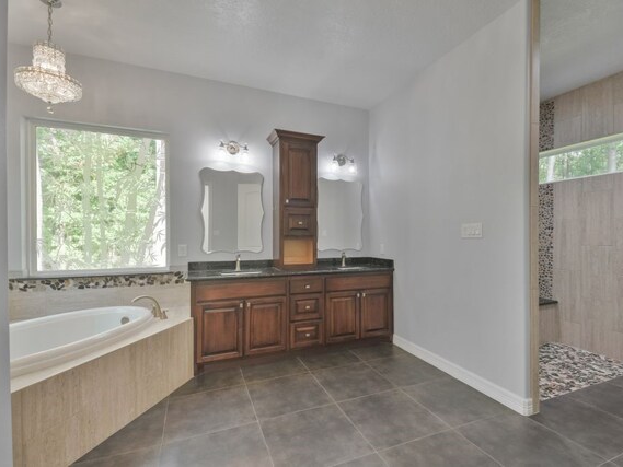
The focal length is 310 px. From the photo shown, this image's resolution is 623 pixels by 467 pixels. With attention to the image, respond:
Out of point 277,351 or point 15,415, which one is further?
point 277,351

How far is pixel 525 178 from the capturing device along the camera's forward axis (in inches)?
81.0

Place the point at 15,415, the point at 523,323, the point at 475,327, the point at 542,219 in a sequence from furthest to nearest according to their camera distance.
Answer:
the point at 542,219
the point at 475,327
the point at 523,323
the point at 15,415

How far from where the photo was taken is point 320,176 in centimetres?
390

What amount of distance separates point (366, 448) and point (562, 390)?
175 centimetres

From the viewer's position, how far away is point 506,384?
2172 mm

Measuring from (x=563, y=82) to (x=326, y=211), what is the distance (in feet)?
9.60

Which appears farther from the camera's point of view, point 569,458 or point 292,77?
point 292,77

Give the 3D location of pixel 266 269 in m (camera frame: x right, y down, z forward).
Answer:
(-0.49, 0.40, 3.45)

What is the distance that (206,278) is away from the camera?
2830mm

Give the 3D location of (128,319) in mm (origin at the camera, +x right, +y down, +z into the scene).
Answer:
(-1545, 735, 2683)

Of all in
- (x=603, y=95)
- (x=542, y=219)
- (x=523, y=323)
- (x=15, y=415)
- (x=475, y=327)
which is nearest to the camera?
(x=15, y=415)

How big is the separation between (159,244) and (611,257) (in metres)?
4.57

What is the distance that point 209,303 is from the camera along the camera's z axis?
283cm

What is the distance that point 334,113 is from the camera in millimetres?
3921

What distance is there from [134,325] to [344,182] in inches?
109

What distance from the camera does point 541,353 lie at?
308cm

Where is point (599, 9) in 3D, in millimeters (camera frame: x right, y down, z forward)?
(2082, -1621, 2100)

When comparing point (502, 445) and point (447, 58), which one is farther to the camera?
point (447, 58)

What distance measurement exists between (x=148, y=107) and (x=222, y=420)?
9.70 feet

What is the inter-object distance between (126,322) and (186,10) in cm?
253

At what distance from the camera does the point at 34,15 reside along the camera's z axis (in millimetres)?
2449

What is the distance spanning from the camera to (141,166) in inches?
125
